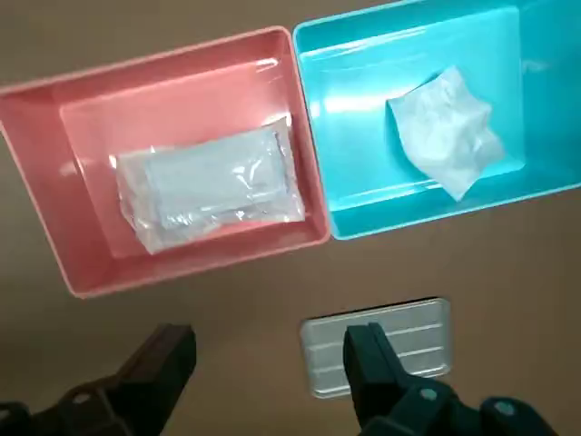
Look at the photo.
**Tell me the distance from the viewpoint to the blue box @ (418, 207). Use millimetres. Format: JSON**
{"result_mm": 467}

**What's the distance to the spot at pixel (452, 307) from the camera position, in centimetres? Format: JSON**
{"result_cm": 56.5}

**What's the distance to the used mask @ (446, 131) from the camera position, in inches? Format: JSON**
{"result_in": 18.6}

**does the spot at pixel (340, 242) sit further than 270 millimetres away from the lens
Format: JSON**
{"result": true}

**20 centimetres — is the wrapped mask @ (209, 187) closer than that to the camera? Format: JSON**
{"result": false}

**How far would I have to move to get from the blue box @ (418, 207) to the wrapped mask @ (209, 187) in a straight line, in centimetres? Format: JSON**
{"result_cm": 27.8}

